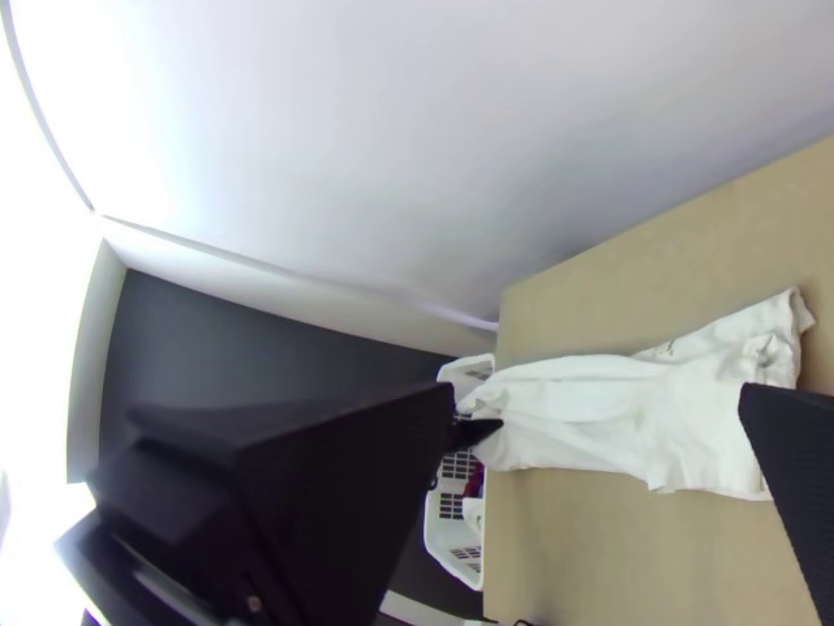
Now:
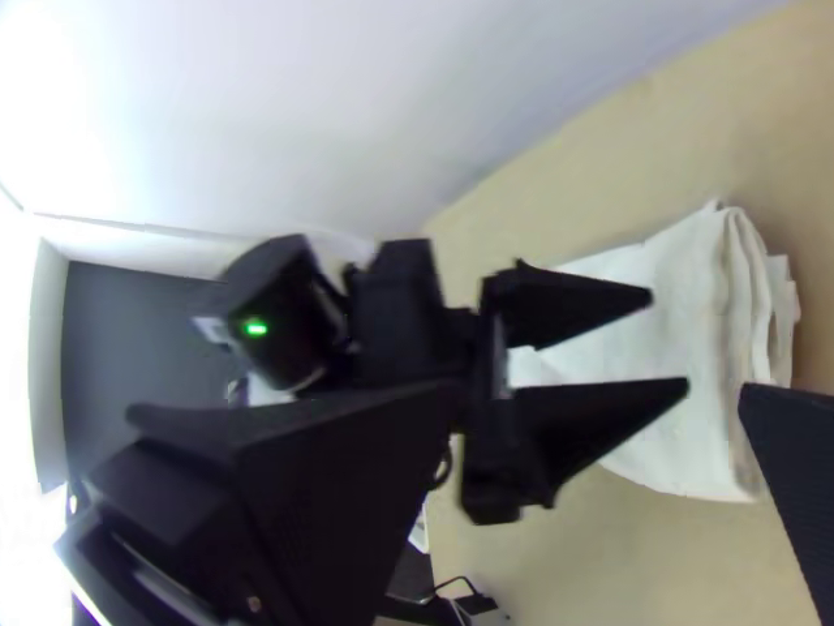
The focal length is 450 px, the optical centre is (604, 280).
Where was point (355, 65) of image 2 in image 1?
[468, 142]
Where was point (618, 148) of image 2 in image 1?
[703, 241]
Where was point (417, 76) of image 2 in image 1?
[523, 159]
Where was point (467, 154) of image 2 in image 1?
[552, 230]
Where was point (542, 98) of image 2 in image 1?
[630, 188]
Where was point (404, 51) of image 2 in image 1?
[517, 136]
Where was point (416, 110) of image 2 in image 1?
[515, 187]
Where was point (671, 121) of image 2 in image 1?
[750, 223]
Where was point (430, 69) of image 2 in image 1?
[536, 155]
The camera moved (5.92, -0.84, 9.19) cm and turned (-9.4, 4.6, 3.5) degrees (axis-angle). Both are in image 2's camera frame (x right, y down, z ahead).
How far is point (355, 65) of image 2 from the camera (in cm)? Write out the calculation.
In image 1: (468, 142)
Lens distortion: too large to triangulate
Estimated depth ≈ 45.5 cm
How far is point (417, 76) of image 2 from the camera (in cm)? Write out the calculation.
In image 1: (523, 159)
Lens distortion: too large to triangulate
Estimated depth ≈ 50.3 cm
